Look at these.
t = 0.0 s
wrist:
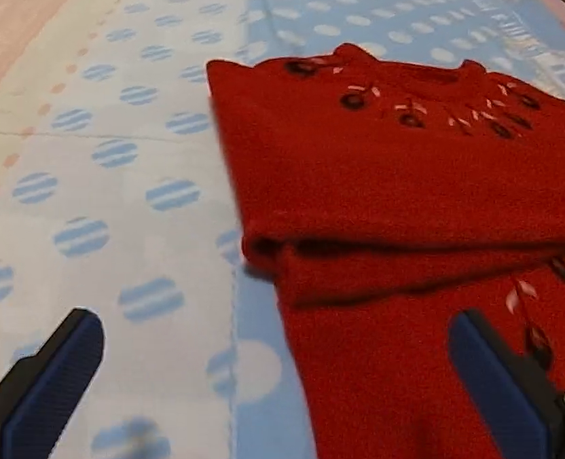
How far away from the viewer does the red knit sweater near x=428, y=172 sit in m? 0.234 metres
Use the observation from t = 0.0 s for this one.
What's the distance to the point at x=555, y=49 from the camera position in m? 0.502 metres
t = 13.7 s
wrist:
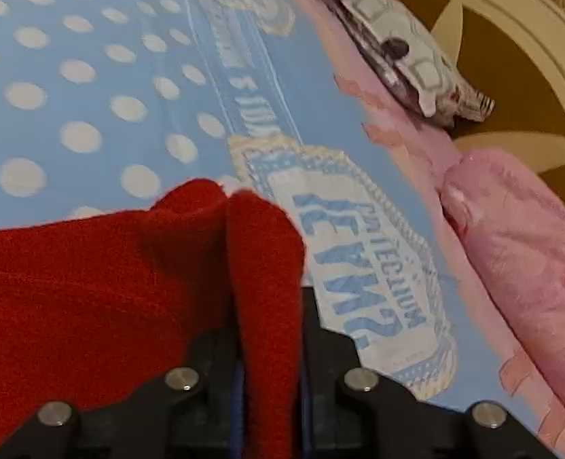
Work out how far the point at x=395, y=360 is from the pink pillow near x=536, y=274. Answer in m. 0.376 metres
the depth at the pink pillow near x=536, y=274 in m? 0.575 metres
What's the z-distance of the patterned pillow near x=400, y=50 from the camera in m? 0.849 metres
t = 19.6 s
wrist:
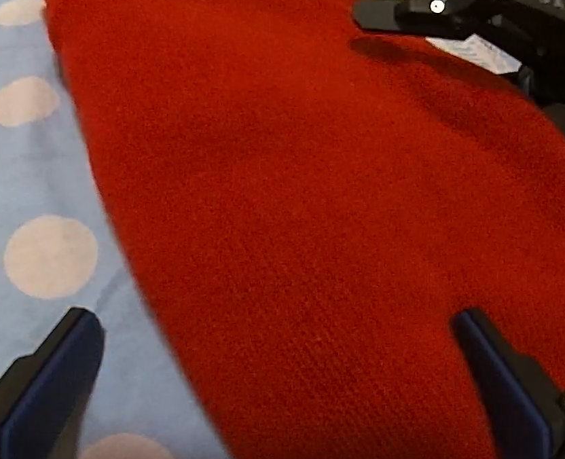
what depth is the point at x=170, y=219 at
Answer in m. 0.107 metres
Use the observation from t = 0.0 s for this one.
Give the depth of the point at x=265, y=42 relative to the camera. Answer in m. 0.346 metres
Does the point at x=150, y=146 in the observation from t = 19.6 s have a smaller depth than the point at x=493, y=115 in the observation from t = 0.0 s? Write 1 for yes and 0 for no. 1
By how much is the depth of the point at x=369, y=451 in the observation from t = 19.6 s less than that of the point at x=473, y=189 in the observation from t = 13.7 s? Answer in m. 0.536 metres
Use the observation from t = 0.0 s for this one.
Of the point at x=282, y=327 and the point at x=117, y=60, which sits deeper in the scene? The point at x=117, y=60
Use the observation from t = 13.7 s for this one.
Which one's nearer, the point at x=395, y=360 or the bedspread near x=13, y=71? The bedspread near x=13, y=71
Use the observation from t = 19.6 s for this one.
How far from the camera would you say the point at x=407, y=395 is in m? 0.087 metres
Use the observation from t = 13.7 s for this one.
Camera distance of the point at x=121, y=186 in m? 0.253 metres
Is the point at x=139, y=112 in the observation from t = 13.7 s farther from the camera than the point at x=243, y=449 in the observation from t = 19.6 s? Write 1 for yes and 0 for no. 1
